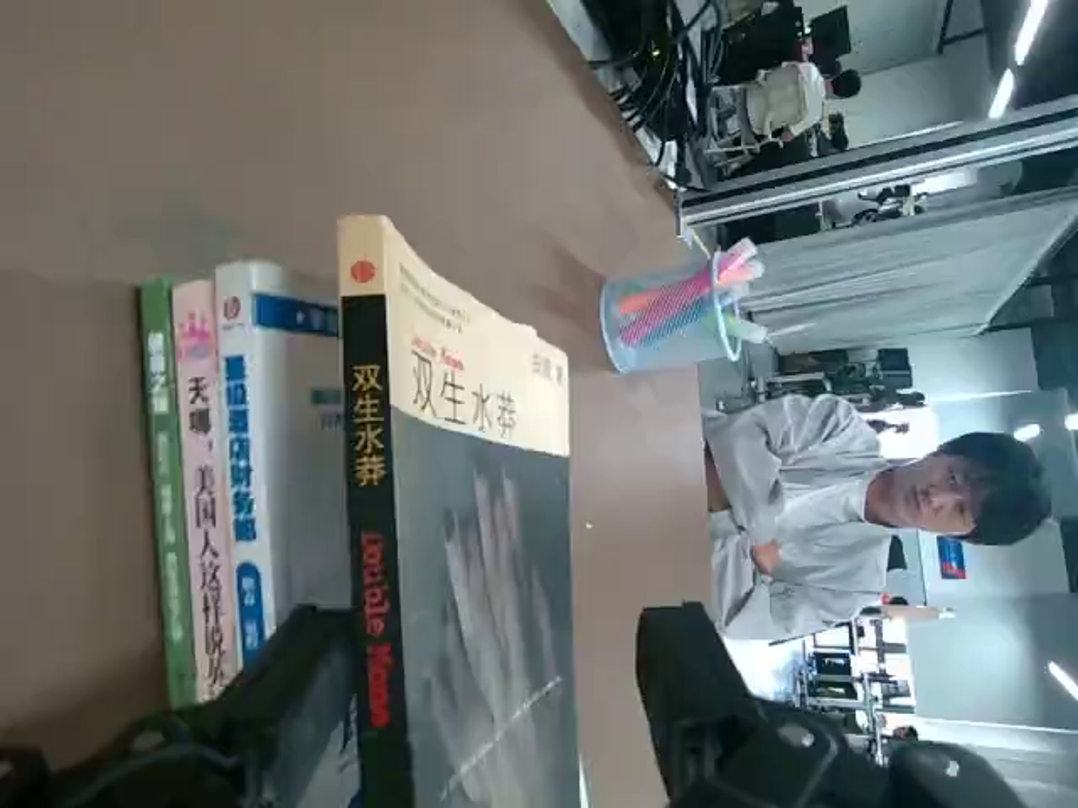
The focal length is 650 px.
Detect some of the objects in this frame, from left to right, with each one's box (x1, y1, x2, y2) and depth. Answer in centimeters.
1. green book: [140, 279, 197, 707]; 18.4 cm
2. pink book: [172, 281, 237, 702]; 17.5 cm
3. white book: [216, 261, 350, 665]; 17.5 cm
4. blue mesh pen holder: [600, 252, 741, 374]; 51.2 cm
5. black computer monitor: [808, 7, 852, 59]; 515.4 cm

